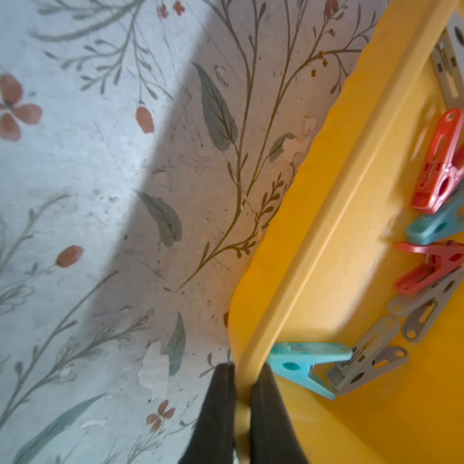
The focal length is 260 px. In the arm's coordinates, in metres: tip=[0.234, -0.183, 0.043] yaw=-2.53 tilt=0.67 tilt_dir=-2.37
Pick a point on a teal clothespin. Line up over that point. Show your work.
Teal clothespin: pixel (294, 358)
Where the gripper would land: (202, 315)
Offset right in the image ≈ 0.040 m
Offset up in the image ≈ -0.032 m
Image right, in the arm's axes = (cos(yaw), sin(yaw)) = (cos(-2.53), sin(-2.53)) = (-0.819, -0.574)
Image up, in the arm's axes = (-sin(yaw), cos(yaw)) = (0.574, -0.819)
Move = offset right × image right + offset up × image up = 0.040 × (-0.819, -0.574) + (-0.032) × (0.574, -0.819) = (-0.051, 0.003) m
New position = tip + move = (0.234, -0.183) + (-0.051, 0.003) = (0.183, -0.180) m
Length of the move = √((-0.051)² + 0.003²) = 0.051 m
Lined up already (within 0.02 m)? 0.051 ≥ 0.02, so no
